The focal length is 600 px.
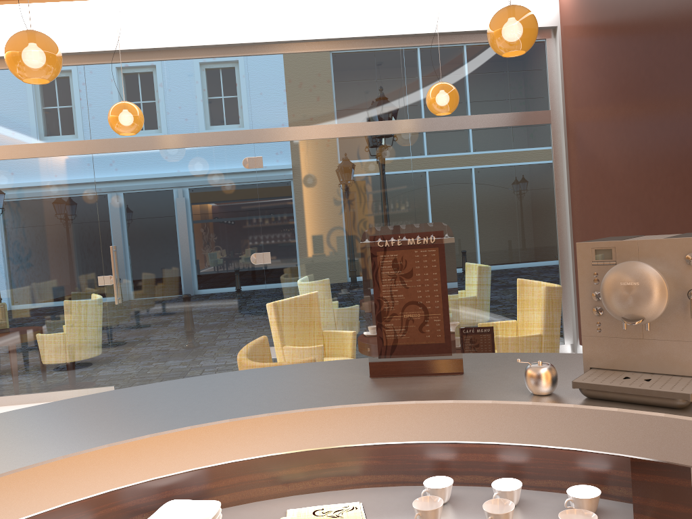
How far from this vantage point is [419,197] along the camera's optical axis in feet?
20.9

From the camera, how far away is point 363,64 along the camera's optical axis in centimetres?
628

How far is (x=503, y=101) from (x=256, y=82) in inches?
103

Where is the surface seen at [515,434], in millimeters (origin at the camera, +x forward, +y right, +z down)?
(1341, 380, 391)

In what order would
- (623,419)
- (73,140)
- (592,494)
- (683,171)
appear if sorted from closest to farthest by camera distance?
(623,419), (592,494), (683,171), (73,140)

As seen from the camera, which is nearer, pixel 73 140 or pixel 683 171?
pixel 683 171

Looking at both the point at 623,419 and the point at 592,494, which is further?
the point at 592,494

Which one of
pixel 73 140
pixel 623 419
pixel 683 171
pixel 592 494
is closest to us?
pixel 623 419

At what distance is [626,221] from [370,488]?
4552 mm

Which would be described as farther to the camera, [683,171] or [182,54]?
[182,54]

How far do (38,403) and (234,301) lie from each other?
224 cm

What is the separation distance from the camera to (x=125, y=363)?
245 inches

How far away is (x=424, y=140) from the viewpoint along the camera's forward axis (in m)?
6.36

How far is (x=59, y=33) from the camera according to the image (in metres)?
5.96

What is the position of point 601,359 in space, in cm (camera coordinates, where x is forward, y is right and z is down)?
(140, 59, 23)

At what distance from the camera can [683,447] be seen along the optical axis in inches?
45.8

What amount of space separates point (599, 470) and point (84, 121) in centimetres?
600

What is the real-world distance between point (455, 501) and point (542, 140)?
5.62 m

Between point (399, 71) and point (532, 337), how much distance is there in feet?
11.0

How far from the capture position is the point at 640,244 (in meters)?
1.32

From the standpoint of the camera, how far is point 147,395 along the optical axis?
5.41ft

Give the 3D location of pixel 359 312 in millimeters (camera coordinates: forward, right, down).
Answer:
(6375, 147, 564)

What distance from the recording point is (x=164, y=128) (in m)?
6.15
